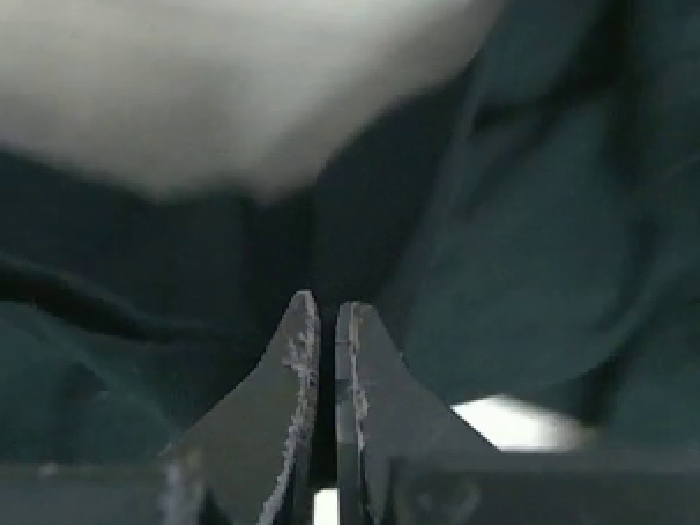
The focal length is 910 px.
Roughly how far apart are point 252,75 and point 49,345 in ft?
0.324

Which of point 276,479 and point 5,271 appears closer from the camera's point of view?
point 276,479

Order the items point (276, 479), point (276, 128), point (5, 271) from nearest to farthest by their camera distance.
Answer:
point (276, 479) < point (5, 271) < point (276, 128)

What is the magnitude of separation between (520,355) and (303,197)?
85mm

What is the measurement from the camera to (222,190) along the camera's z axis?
0.277m

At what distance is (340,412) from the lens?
10.0 cm

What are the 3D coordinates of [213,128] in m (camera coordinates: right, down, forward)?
(-0.041, -0.041, 0.272)

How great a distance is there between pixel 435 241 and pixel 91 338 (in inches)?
4.06

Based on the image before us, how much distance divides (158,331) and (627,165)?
14.9 centimetres

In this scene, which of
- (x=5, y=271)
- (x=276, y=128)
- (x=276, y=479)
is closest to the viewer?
(x=276, y=479)

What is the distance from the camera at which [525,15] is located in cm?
26.8

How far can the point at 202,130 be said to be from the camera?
0.271 meters

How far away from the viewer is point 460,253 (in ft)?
0.915

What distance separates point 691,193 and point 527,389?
0.262 ft

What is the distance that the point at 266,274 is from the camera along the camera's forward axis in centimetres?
27.8

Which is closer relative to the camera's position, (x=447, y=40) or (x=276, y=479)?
(x=276, y=479)

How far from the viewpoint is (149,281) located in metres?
0.267

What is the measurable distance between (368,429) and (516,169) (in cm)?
19.2

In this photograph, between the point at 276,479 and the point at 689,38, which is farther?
the point at 689,38

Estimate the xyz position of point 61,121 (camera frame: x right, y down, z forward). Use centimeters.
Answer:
(-8.4, -4.1, 26.4)

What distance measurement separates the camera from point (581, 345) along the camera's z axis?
11.38 inches

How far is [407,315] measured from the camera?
0.278m

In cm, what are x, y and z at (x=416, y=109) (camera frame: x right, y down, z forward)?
(2.1, -4.7, 27.6)
